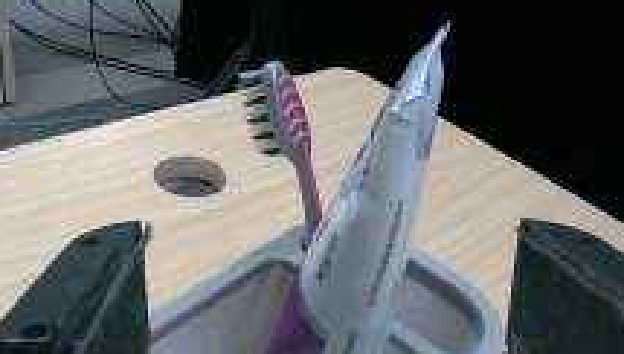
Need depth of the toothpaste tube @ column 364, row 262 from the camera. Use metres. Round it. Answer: Its depth is about 0.13 m.
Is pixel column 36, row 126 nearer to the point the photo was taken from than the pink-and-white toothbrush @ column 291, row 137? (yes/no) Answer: no
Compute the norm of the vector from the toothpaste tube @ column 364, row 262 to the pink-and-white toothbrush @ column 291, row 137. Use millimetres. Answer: 60 mm or so.
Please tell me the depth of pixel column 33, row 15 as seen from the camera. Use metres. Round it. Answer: Estimated at 1.97 m.
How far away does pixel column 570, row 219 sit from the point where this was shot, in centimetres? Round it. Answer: Estimated at 47 cm.
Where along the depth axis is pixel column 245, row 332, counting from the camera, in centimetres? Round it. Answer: 20 cm or so.
